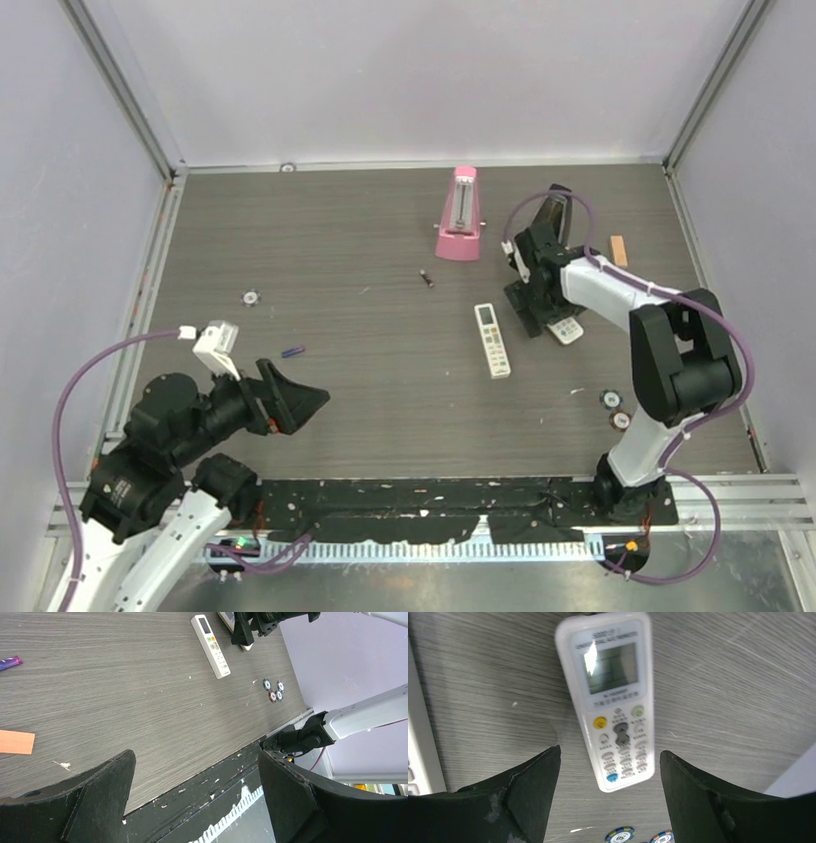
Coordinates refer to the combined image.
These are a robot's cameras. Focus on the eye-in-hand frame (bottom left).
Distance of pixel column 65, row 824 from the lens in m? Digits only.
0.067
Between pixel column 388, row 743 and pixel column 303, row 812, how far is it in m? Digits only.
0.827
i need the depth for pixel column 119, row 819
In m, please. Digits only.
0.115
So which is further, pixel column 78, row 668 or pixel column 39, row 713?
pixel column 78, row 668
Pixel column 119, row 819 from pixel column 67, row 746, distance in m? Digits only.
0.215
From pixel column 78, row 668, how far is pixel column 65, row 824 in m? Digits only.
0.302
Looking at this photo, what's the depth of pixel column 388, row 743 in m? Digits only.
0.684
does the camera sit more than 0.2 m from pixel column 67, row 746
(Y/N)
Y
